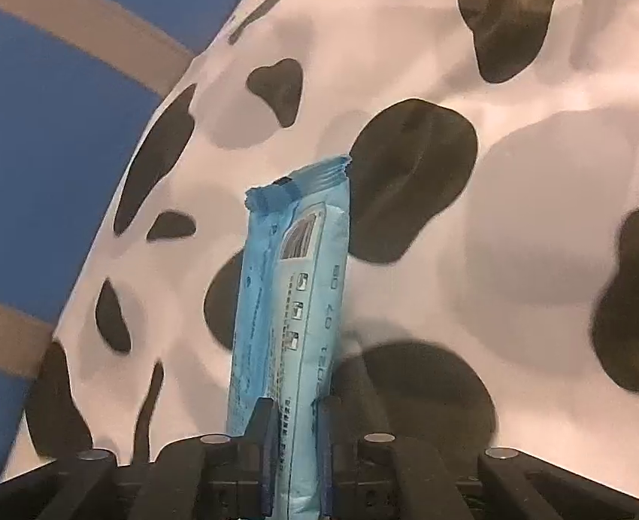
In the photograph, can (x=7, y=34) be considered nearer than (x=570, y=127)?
No

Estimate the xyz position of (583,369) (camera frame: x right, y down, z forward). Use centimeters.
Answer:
(7.0, 2.8, 13.4)

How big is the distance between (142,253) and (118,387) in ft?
0.259

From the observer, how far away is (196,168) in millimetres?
298

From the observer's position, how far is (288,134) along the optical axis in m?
0.261

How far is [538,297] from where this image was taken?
14.9 centimetres

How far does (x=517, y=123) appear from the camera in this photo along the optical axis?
0.594 feet

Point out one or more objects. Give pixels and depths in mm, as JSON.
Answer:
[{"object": "cow-print sheet", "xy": [607, 122], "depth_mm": 151}, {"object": "light blue packet", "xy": [292, 309], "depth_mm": 157}]

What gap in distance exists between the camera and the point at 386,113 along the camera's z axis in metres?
0.225

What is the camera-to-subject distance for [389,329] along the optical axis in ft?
0.611

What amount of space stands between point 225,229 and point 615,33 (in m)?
0.200

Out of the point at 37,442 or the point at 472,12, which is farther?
the point at 37,442

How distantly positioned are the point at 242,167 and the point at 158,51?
0.160 meters

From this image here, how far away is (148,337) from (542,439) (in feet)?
0.725

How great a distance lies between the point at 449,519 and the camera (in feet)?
0.240

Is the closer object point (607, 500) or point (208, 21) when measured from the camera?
point (607, 500)

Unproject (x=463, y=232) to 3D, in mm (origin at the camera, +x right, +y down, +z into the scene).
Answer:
(46, -9, 175)

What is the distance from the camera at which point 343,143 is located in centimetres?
23.6
